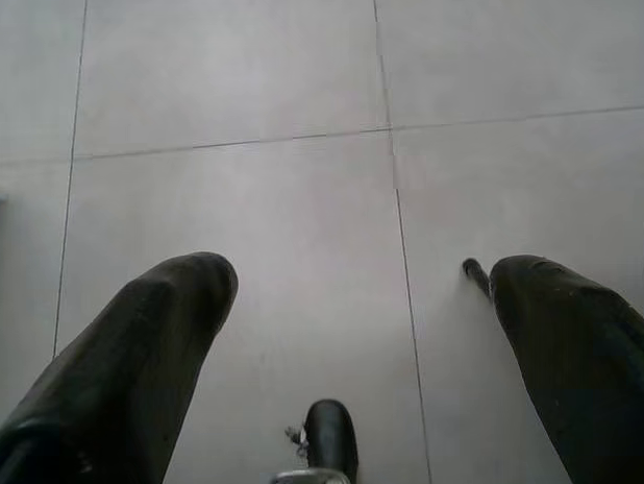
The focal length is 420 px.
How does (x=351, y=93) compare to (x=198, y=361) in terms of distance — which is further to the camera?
(x=351, y=93)

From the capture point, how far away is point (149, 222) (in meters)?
0.72

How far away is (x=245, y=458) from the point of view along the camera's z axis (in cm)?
63.7

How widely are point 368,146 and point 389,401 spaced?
0.41 meters

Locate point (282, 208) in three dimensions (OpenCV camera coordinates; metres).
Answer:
(-0.065, -0.057, 0.707)

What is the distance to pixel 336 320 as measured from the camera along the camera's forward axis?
0.67m

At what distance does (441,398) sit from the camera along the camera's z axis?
634mm

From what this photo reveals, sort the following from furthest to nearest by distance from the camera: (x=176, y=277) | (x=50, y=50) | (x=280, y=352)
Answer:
(x=50, y=50) > (x=280, y=352) > (x=176, y=277)

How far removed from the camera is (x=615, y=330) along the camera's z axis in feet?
0.21

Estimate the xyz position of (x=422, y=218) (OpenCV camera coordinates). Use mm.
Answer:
(164, -38, 688)

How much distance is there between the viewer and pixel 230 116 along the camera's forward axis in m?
0.75

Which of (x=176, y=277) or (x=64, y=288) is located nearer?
(x=176, y=277)

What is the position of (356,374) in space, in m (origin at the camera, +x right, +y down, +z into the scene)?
(0.054, 0.203, 0.649)

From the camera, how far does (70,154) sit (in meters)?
0.76

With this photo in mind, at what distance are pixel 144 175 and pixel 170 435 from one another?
2.410 feet

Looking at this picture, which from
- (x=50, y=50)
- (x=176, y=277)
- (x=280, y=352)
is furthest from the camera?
(x=50, y=50)

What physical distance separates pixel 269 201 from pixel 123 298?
643 millimetres

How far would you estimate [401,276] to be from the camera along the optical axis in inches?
26.47

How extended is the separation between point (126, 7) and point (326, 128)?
1.588 ft

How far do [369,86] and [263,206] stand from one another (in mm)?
283

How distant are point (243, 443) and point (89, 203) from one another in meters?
0.48

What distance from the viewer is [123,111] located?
0.77m
